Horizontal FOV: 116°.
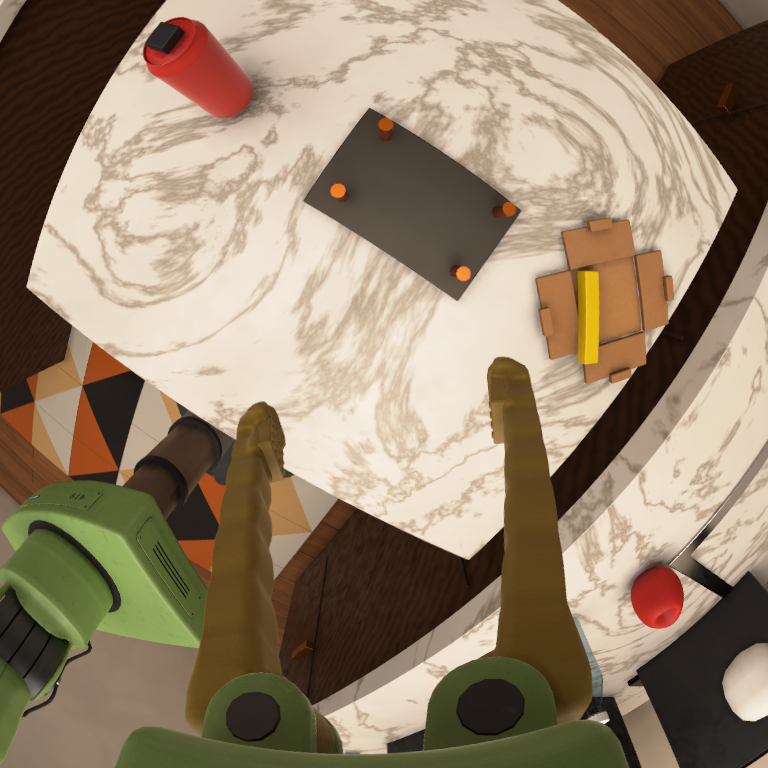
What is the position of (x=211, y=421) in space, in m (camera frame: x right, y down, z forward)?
(-0.246, 0.053, 0.501)

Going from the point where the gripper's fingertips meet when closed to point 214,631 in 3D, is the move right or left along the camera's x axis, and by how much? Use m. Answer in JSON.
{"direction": "left", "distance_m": 0.033}

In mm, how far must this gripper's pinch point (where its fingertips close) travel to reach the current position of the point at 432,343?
305

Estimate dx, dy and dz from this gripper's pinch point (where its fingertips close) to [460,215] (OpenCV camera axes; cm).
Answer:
(9.0, -20.5, 23.2)

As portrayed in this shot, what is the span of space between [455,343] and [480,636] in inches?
19.97

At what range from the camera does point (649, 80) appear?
327 millimetres

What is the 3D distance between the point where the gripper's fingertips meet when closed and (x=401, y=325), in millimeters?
297

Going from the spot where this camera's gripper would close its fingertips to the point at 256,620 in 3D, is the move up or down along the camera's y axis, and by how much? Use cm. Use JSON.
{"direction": "down", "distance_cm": 3.8}

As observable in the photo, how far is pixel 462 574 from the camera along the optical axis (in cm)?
72.1

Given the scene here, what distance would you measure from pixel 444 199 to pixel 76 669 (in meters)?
2.702

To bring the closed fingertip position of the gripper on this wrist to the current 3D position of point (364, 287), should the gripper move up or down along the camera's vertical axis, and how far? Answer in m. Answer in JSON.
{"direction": "up", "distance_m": 0.124}

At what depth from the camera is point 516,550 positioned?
0.220 ft

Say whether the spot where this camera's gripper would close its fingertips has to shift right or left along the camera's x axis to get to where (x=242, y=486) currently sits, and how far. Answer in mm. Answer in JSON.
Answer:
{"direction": "left", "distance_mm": 45}

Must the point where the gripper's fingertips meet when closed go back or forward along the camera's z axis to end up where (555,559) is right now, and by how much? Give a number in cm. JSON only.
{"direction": "back", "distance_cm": 11.2}

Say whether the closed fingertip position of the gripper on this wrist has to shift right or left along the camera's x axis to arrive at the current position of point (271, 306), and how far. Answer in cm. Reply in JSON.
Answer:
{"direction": "left", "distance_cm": 13.8}

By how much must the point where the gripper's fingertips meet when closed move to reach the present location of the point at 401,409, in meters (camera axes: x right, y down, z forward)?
(0.024, 0.024, 0.322)

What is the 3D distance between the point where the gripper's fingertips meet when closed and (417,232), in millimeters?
304

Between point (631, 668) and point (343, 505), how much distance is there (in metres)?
1.287

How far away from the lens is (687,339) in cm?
50.6

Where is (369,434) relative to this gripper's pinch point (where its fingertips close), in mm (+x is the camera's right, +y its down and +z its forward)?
(-19, 59, 334)
